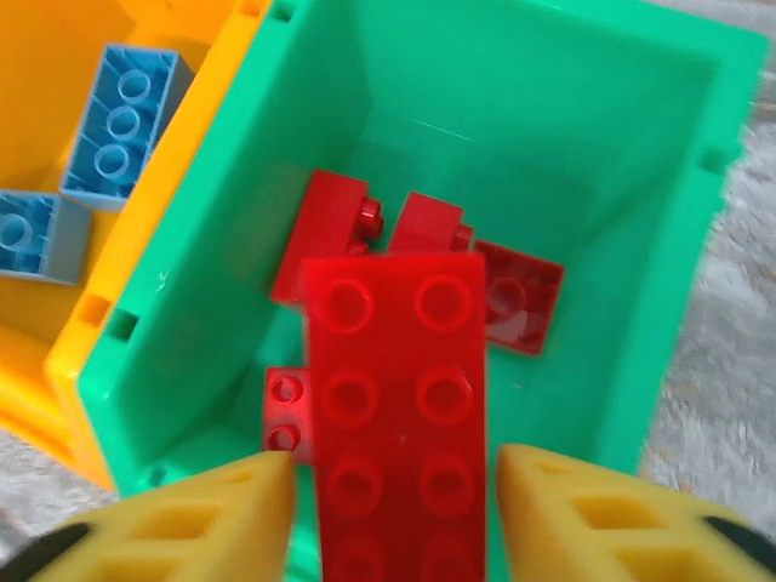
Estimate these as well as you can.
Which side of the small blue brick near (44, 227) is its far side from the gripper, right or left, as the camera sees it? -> left
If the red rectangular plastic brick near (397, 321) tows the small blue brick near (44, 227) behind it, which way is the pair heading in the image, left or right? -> right
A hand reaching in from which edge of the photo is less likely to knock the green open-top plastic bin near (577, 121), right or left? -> left
